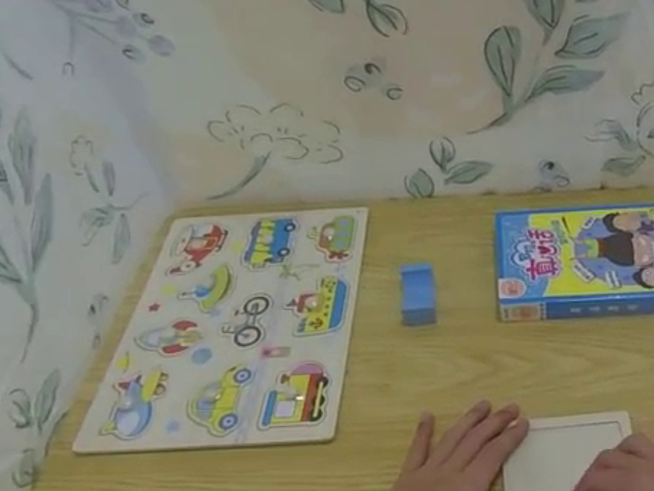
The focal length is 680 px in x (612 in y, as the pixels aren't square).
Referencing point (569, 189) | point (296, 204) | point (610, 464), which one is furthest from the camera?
point (296, 204)

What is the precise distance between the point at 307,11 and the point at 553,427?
44.1 cm

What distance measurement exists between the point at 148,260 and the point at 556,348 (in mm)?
449

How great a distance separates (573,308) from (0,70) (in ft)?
1.664

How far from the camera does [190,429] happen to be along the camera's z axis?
0.639 meters

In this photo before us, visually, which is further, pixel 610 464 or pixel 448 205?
pixel 448 205

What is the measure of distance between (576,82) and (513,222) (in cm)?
17.1

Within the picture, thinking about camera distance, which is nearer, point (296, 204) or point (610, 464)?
point (610, 464)

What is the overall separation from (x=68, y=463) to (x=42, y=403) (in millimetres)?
62

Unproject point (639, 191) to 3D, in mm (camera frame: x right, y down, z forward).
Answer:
(349, -67, 713)

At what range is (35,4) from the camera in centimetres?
61.0

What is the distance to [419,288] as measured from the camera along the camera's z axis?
2.177 ft

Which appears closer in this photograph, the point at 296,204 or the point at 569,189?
the point at 569,189

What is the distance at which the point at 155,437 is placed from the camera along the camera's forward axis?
64.4cm

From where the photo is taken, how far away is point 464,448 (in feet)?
1.755

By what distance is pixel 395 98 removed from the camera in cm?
65.8

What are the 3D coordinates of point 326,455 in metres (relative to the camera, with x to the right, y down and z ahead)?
(0.003, 0.191, 0.590)

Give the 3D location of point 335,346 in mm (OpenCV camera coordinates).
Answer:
(10, 104, 662)

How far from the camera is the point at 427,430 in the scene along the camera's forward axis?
0.577m

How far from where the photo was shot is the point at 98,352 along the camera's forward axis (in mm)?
722

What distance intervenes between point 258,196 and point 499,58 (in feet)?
1.134

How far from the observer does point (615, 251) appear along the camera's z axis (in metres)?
0.625

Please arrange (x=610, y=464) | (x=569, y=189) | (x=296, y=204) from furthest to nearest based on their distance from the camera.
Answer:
(x=296, y=204) > (x=569, y=189) > (x=610, y=464)
